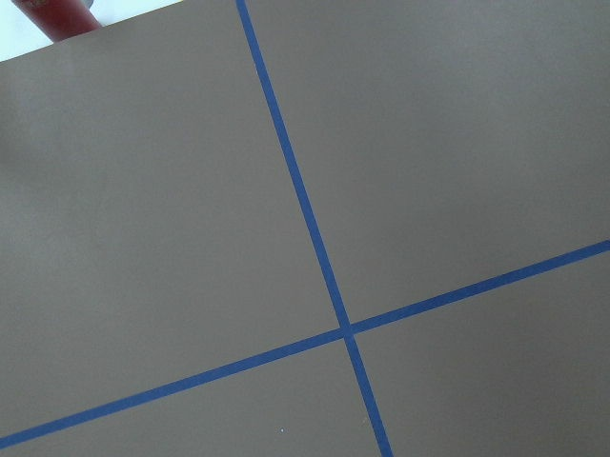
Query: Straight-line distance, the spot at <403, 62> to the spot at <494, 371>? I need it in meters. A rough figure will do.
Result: 0.33 m.
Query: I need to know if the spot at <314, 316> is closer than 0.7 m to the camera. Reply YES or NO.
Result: YES.
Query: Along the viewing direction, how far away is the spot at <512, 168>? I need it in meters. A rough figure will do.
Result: 0.45 m.
